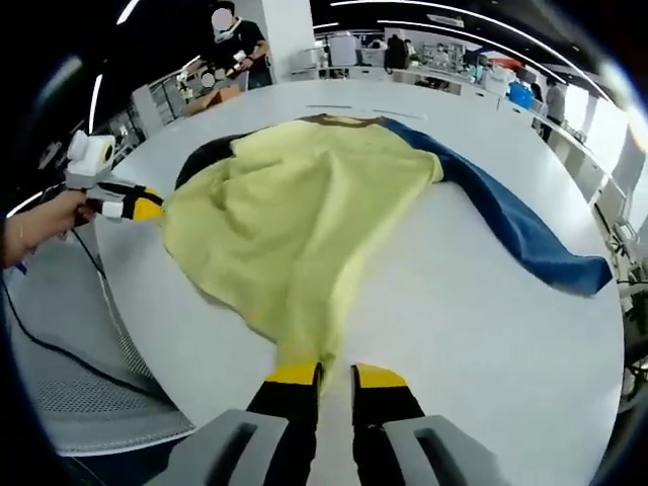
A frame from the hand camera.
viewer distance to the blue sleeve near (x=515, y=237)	6.0 inches
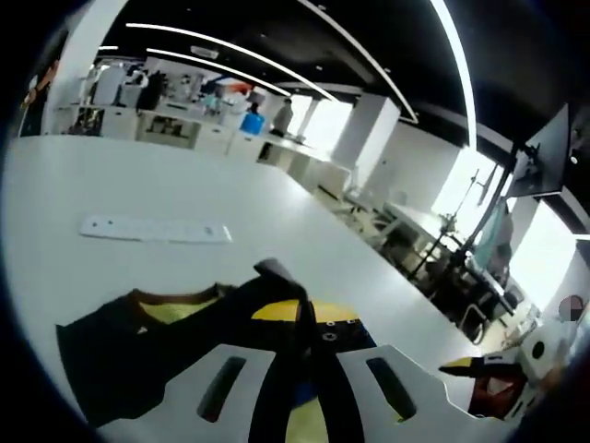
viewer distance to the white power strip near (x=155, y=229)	10.5 inches
